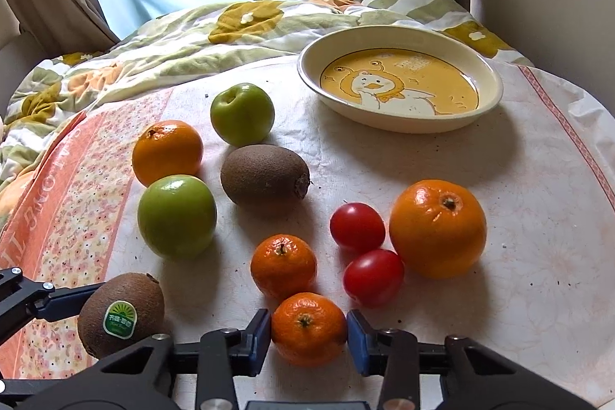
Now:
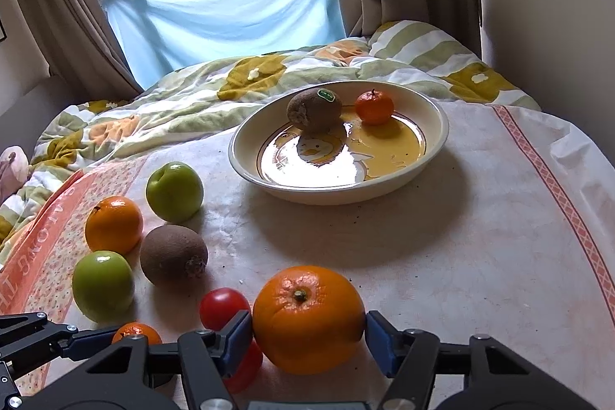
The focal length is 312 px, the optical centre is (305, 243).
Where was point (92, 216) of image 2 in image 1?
[145, 142]
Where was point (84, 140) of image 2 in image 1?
[62, 92]
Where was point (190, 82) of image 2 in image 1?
[175, 28]
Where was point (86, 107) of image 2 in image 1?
[60, 60]
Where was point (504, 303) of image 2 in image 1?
[561, 222]
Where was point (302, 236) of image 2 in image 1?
[393, 160]
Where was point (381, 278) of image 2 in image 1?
hidden
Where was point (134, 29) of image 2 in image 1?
out of view
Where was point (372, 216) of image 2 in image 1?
[449, 146]
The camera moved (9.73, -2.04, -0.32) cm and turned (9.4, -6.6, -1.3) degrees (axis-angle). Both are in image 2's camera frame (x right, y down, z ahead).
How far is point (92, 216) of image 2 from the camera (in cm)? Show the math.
Match in image 1: (145, 142)
Lens distortion: too large to triangulate
Estimated depth ≈ 23.2 cm
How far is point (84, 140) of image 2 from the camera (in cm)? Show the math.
Match in image 1: (62, 92)
Lens distortion: too large to triangulate
Estimated depth ≈ 91.7 cm
